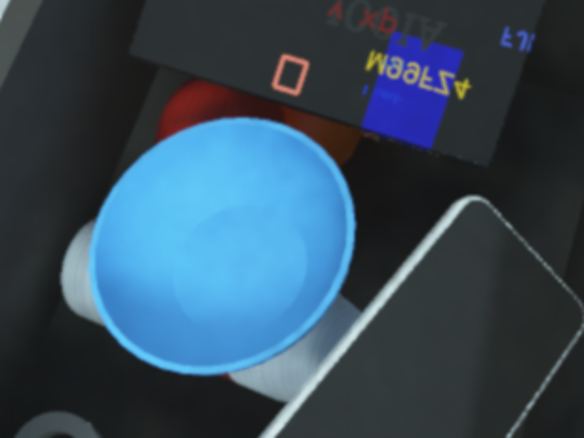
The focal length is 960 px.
Prompt: Give me the depth of the phone at (417,400). (Unit: inches) No need to be exact.
Response: 15 in

Prompt: Give me the depth of the bowl at (221,246). (Unit: inches) No need to be exact.
Response: 18 in

Prompt: Give me the depth of the box at (343,14). (Unit: inches) No need to be exact.
Response: 17 in

Prompt: Give me the depth of the surface at (58,138). (Unit: inches) No need to be exact.
Response: 18 in

Prompt: Give me the depth of the surface at (425,166). (Unit: inches) No need to be exact.
Response: 24 in

Prompt: Give me the depth of the surface at (229,107). (Unit: inches) No need to be exact.
Response: 19 in

Prompt: what depth is the surface at (134,261) at
(Unit: inches) No need to be exact.
Response: 18 in

